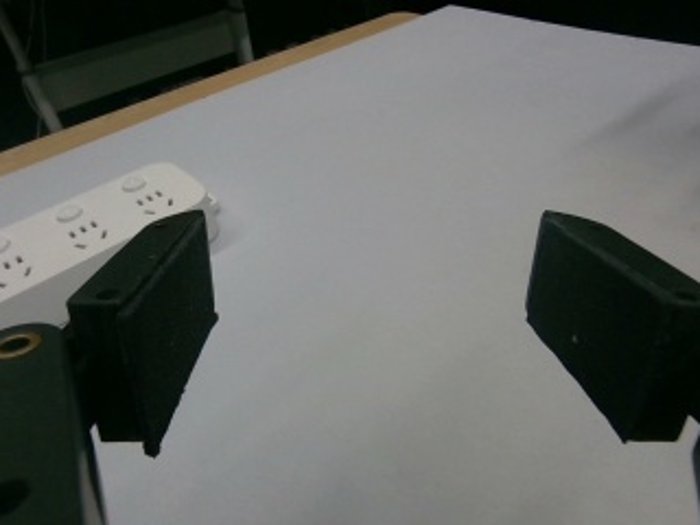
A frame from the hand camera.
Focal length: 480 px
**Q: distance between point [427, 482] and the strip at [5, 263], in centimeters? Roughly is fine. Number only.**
24

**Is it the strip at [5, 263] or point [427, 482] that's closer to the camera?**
point [427, 482]

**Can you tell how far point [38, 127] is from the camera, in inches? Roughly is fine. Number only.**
59

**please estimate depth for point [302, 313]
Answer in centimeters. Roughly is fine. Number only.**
25

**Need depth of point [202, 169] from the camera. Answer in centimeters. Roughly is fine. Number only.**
38

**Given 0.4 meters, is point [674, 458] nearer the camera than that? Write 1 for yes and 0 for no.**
1

